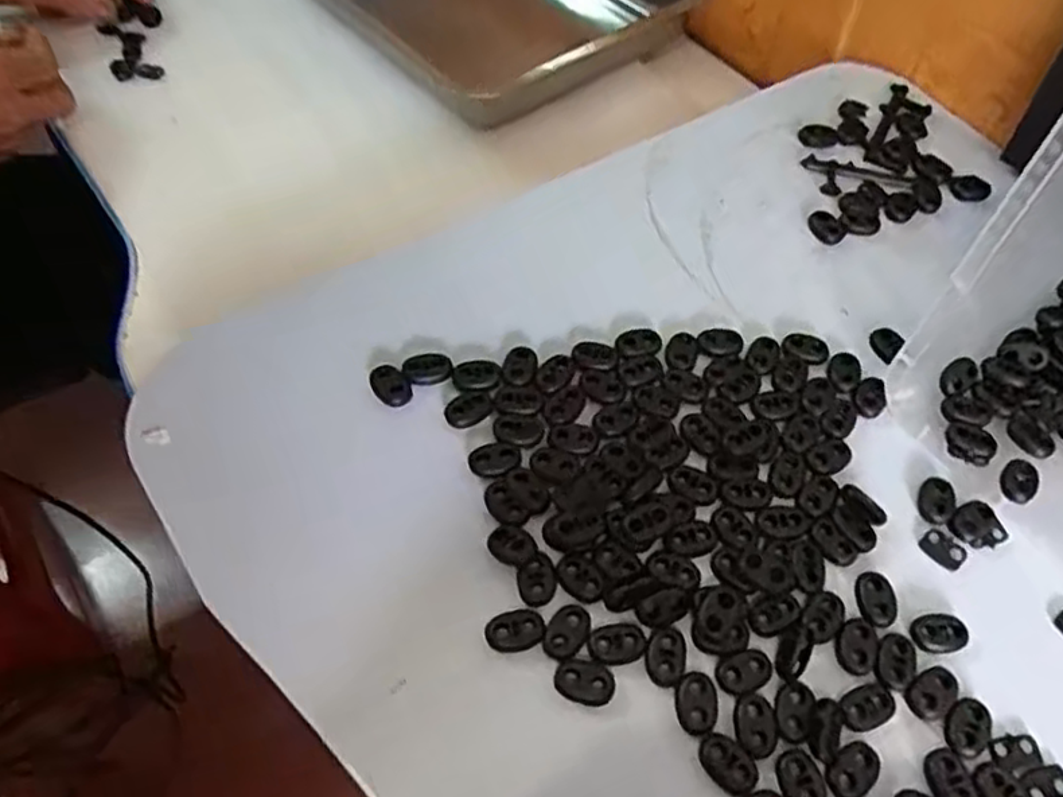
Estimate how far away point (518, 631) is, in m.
0.313
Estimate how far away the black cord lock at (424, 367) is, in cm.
37.3
